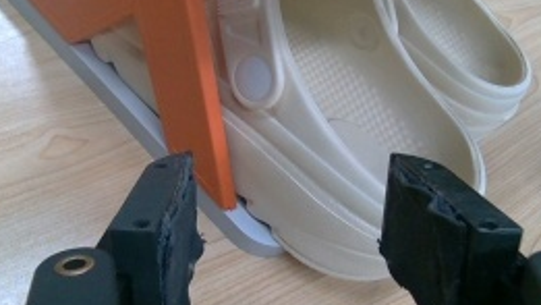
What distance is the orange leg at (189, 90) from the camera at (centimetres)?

17.2 centimetres

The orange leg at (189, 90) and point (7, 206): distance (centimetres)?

8.5 centimetres

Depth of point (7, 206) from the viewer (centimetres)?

16.9 centimetres

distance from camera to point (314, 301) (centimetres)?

19.9 centimetres

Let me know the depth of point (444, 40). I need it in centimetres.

28.3 centimetres

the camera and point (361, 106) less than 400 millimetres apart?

yes

